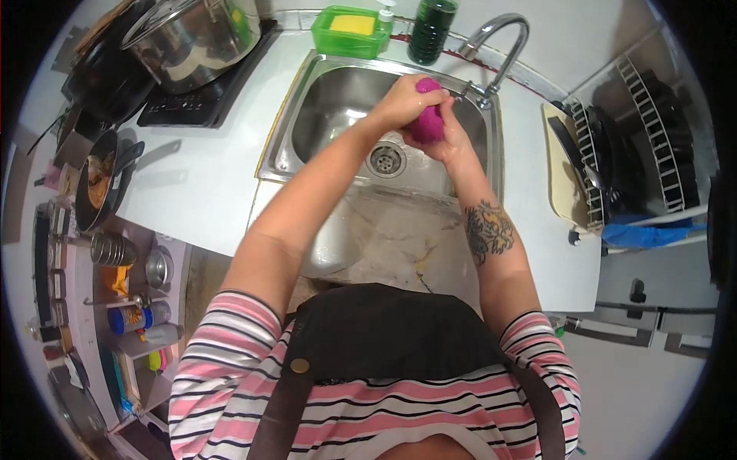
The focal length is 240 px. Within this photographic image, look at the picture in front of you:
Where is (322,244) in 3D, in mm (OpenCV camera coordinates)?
(-70, 22, 378)

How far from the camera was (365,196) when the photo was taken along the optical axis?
392 mm

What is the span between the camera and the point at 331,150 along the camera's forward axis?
26.3 cm

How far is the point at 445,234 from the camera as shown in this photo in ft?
1.300

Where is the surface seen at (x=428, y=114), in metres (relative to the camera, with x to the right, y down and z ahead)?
(0.087, -0.161, 0.293)

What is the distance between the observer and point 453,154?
1.115 ft

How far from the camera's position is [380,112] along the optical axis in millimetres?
275

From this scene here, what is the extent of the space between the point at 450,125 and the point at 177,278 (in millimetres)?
1528

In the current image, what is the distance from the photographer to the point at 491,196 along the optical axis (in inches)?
12.34

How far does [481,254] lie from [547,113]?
1.591 ft

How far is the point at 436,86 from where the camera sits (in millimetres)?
269

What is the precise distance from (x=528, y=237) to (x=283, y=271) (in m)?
0.472

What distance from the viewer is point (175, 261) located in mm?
1098

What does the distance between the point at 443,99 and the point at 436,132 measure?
5.7 cm

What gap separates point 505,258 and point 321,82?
1.575 feet

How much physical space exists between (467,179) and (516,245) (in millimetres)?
122

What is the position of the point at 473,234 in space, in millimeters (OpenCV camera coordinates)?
(157, 6, 321)

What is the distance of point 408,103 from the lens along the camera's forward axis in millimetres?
268
